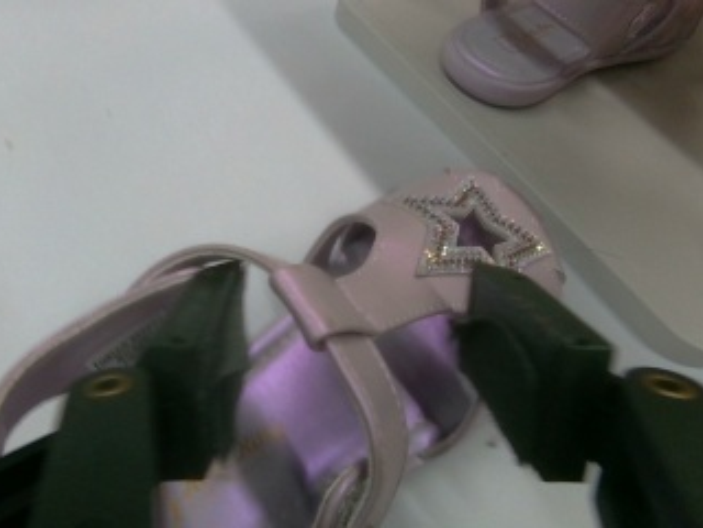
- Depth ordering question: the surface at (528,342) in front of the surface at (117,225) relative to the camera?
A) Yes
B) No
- A
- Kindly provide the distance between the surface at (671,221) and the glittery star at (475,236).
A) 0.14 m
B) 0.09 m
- A
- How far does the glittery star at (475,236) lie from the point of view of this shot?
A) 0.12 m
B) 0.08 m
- A
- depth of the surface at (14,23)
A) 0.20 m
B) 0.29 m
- A
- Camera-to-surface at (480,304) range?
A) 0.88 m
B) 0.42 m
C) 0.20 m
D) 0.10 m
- D
